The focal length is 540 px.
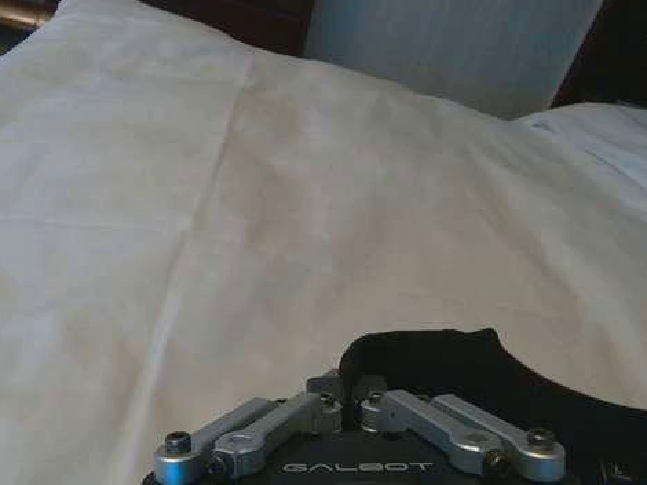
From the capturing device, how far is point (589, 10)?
3045mm

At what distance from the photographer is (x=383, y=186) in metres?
0.634

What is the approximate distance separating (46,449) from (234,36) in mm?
2469

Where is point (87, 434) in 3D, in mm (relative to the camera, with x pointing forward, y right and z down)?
(256, -114, 93)

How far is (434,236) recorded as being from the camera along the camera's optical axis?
56.0cm

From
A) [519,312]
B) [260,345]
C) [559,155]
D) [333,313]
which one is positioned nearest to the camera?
[260,345]

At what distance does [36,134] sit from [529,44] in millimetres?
3128

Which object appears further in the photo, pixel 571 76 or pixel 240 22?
pixel 571 76

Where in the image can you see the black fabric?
(640, 476)

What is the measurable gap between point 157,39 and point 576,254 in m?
0.718

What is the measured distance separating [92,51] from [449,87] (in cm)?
271.0

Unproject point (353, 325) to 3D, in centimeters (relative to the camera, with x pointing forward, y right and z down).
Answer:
(39.8, 2.2, 6.1)

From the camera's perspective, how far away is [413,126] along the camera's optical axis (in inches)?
34.87

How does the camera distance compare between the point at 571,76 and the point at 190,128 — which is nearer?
the point at 190,128

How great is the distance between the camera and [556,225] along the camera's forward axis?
673 millimetres

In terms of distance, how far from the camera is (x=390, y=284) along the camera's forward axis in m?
0.460

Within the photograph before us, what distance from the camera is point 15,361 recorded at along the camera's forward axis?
0.283 m

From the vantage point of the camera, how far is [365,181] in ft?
2.071
